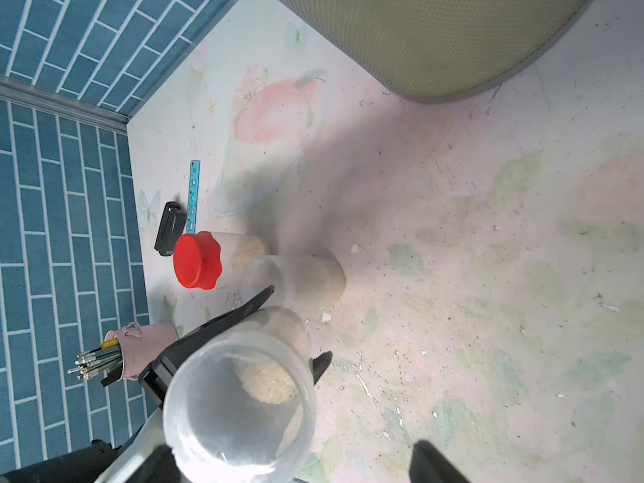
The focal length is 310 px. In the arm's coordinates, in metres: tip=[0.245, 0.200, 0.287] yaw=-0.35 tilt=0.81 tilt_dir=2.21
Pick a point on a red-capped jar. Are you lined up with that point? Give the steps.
Red-capped jar: pixel (213, 257)
Where the gripper would land if lowered straight down: (313, 437)
Offset right in the picture: about -0.264 m
Offset up in the picture: about 0.063 m
Picture right, in the arm's axes = (cos(yaw), sin(yaw)) = (cos(-0.35), sin(-0.35)) = (0.939, -0.343)
Picture up, in the arm's axes = (-sin(yaw), cos(yaw)) = (0.343, 0.939)
Move = offset right * picture right + offset up * picture up = -0.264 * (0.939, -0.343) + 0.063 * (0.343, 0.939) = (-0.226, 0.150) m
New position = tip + move = (0.245, 0.200) + (-0.226, 0.150) = (0.019, 0.350) m
Length of the move = sqrt((-0.226)^2 + 0.150^2) = 0.271 m
Lined up (within 0.02 m)? 0.271 >= 0.02, so no
